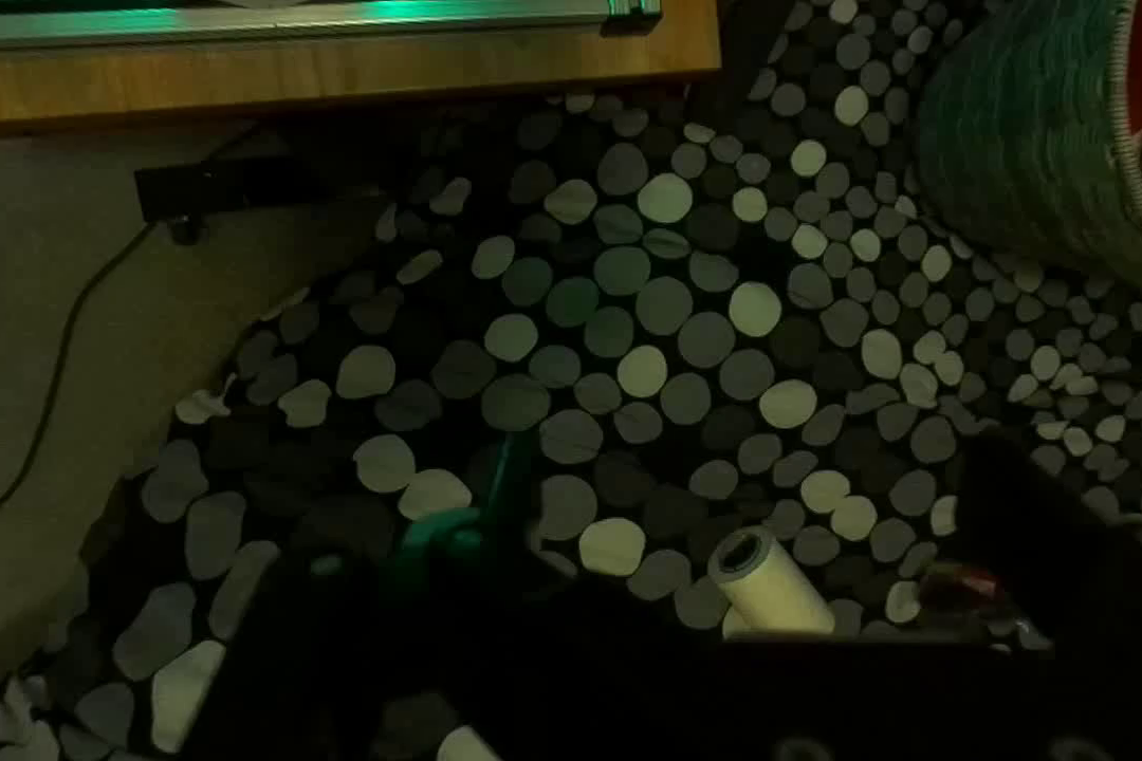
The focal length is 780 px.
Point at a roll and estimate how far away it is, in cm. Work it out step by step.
Position in the image: (774, 598)
Endpoints: (739, 614), (800, 568)
Apparent size = √((800 - 739)² + (614 - 568)²) = 76 px
True size ≈ 6.3 cm
Depth = focal length · true size / apparent size = 780 · 6.3 / 76 = 64.7 cm
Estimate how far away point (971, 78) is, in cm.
56.8
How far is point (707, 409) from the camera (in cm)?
63.7
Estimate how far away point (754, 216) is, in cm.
63.3
